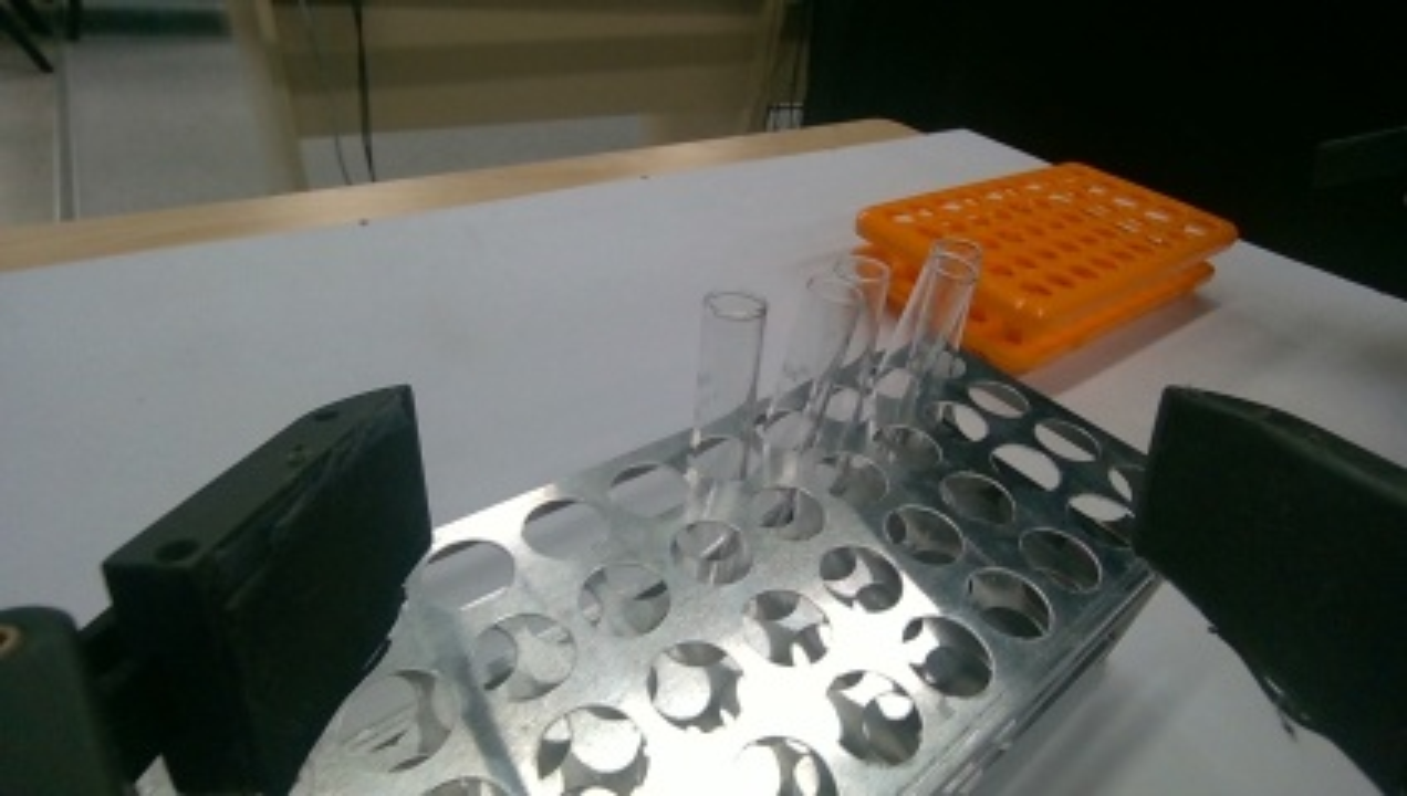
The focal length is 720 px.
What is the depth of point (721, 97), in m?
1.914
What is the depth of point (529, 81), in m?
1.609
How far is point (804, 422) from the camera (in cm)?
19.9
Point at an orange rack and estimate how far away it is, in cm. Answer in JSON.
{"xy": [1096, 247], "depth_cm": 40.3}
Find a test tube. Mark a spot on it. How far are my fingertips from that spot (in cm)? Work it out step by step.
Where the fingertips would meet: at (768, 439), depth ≈ 11.2 cm
Test tube: at (735, 310), depth ≈ 16.7 cm
Ahead = object depth - fingertip depth = 16.7 - 11.2 = 5.5 cm
Right of the fingertips ≈ -0.3 cm
Down from the fingertips ≈ -2.7 cm
Total distance = sqrt(ahead^2 + right^2 + down^2) = sqrt(5.5^2 + (-0.3)^2 + (-2.7)^2) = 6.1 cm
